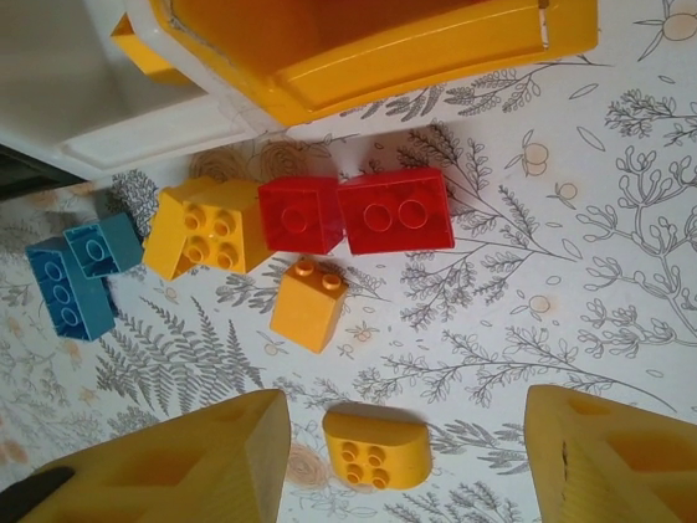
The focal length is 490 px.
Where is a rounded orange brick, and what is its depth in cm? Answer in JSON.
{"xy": [375, 452], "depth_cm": 26.2}
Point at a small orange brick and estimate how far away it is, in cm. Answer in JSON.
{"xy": [307, 303], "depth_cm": 24.6}
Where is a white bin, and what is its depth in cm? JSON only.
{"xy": [126, 101], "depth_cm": 25.3}
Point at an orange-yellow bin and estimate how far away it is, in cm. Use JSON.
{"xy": [435, 45], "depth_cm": 15.7}
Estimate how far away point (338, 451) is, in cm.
27.4
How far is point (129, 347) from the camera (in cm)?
33.3
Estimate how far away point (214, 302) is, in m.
0.291
